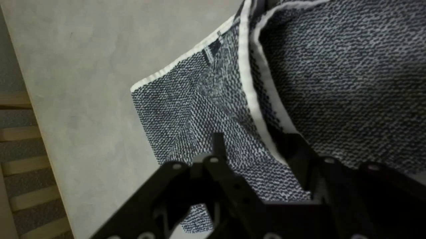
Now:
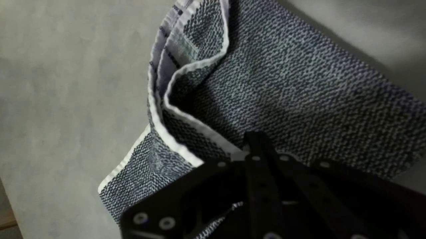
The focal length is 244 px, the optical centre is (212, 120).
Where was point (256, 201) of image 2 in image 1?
on the gripper
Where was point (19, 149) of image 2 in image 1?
[43, 34]
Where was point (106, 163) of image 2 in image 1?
[142, 72]
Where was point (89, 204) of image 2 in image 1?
[115, 106]
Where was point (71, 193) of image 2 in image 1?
[96, 92]
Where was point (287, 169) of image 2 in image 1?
on the gripper
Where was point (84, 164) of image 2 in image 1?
[116, 67]
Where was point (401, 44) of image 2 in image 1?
out of view
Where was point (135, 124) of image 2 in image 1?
[182, 40]
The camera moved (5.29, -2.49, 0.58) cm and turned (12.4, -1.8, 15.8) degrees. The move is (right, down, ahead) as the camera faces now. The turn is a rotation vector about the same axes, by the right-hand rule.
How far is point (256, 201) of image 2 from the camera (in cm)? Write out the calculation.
In image 1: it moves with the camera, so can't triangulate
Depth ≈ 8.8 cm
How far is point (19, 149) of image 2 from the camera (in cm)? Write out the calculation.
In image 1: (43, 34)
Lens distortion: small
Corrected for the turn = (43, 34) rotated by (-12.4, 1.8, -15.8) degrees = (50, 135)
Shift in x = 50 − 19 = 31 px
Pixels from centre = 50 − 212 = -162 px
Depth = (focal length × move right − pixels from centre × move ahead) / shift = (244 × 5.29 − (-162) × 0.58) / 31 = (1290.76 − (-93.96)) / 31 = 1384.72 / 31 = 44.7 cm
